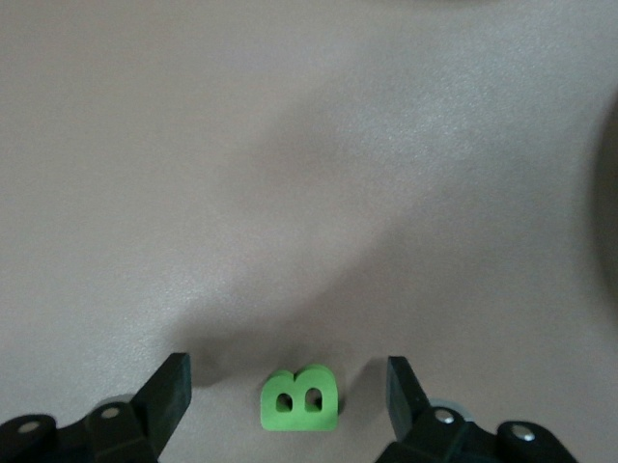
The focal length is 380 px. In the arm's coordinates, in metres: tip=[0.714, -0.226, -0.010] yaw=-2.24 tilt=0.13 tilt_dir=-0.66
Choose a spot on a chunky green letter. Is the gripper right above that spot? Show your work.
Chunky green letter: pixel (288, 410)
Where the gripper would land: (288, 377)
Error right in the image ≈ 0.001 m
Error up in the image ≈ -0.009 m
Image right, in the arm's axes = (cos(yaw), sin(yaw)) = (cos(-2.24), sin(-2.24)) = (-0.620, -0.784)
Image up, in the arm's axes = (-sin(yaw), cos(yaw)) = (0.784, -0.620)
Move = error right × image right + error up × image up = 0.001 × (-0.620, -0.784) + (-0.009) × (0.784, -0.620) = (-0.008, 0.005) m
Target = tip + move = (0.714, -0.226) + (-0.008, 0.005) = (0.706, -0.221) m
Distance to move = √((-0.008)² + 0.005²) = 0.009 m
Lined up (within 0.02 m)? 0.009 < 0.02, so yes
